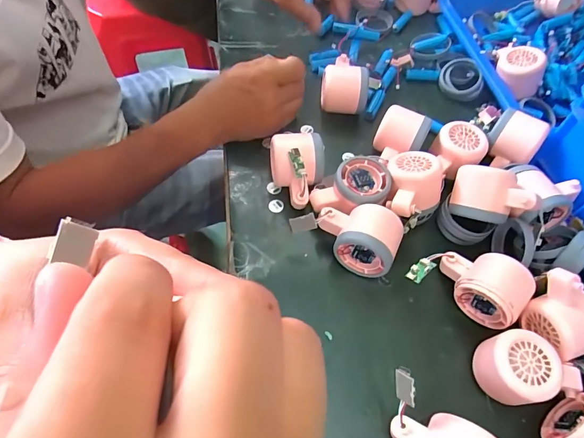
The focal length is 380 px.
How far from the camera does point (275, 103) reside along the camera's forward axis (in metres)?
0.434

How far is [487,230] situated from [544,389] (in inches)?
6.45

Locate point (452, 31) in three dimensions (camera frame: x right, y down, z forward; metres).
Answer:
(0.260, -0.303, 0.603)

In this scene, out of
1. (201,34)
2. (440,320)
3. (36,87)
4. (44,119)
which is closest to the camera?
(440,320)

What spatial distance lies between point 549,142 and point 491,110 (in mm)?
105

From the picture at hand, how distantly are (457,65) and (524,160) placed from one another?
202mm

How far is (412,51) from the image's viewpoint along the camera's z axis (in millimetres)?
568

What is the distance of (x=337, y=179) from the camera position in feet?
1.297

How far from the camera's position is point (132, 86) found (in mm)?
782

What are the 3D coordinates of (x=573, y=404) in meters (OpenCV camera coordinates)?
(0.243, 0.160, 0.316)

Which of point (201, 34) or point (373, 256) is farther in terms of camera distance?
point (201, 34)

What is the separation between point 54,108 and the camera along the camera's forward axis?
54.2 centimetres

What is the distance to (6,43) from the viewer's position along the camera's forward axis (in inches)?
15.55

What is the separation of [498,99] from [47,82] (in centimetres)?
59.1

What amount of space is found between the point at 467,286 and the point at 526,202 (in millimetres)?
97

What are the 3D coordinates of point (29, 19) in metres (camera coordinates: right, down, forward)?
(-0.289, -0.220, 0.426)

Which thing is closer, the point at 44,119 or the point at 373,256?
the point at 373,256

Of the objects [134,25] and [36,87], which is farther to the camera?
[134,25]

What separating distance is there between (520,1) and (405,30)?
0.226 metres

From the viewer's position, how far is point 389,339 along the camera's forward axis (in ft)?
1.188

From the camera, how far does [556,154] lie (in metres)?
0.434

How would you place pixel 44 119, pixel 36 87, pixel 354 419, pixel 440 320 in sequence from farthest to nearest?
pixel 44 119, pixel 36 87, pixel 440 320, pixel 354 419

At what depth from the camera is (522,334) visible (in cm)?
32.3
